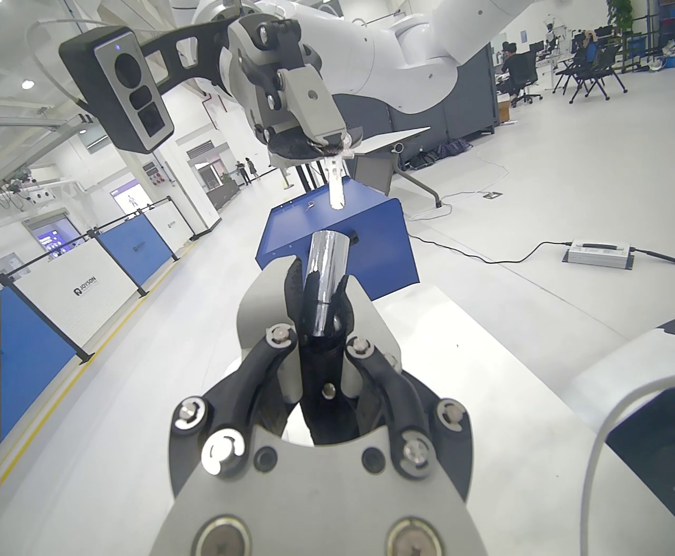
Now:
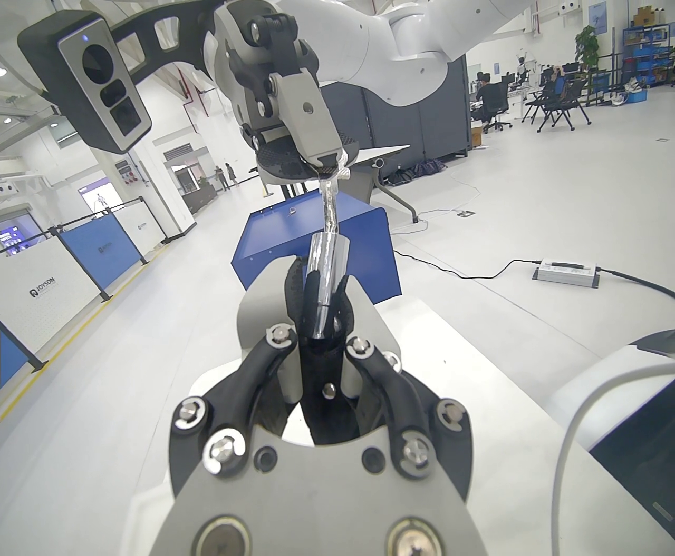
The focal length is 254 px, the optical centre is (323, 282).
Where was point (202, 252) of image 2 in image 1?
[228, 247]
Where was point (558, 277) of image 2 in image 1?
[589, 258]
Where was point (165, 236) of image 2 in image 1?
[193, 233]
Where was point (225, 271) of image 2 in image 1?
[251, 266]
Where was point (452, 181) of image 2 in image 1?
[477, 161]
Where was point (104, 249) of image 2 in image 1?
[138, 248]
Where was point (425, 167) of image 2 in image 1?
[448, 147]
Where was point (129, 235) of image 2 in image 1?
[161, 234]
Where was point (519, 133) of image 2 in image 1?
[550, 106]
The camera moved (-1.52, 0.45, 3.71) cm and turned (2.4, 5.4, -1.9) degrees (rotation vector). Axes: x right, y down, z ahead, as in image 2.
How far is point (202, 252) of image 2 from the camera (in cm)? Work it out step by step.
Same point in image 1: (228, 247)
Lens distortion: small
Corrected for the turn = (228, 247) rotated by (-2.4, -5.4, 1.9) degrees = (201, 253)
Shift in x = 201 - 202 = -1 px, too small to triangulate
Depth: about 411.1 cm
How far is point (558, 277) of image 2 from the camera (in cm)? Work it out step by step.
Same point in image 1: (589, 258)
Lens distortion: too large to triangulate
Depth: about 130.4 cm
